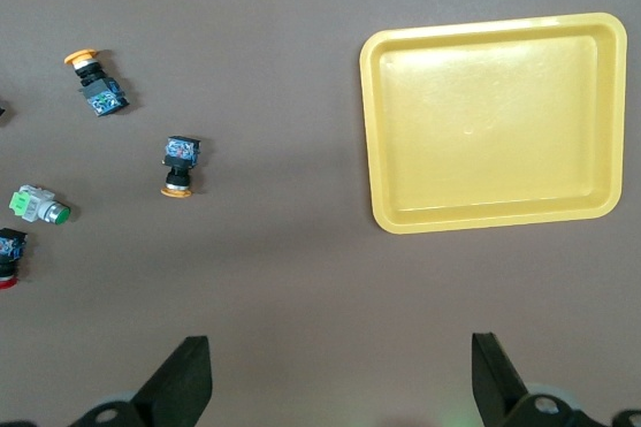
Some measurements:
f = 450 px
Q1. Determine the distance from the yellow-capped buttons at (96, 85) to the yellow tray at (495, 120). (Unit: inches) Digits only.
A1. 20.2

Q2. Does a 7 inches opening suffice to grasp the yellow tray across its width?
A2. no

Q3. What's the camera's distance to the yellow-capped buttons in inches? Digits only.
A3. 21.8

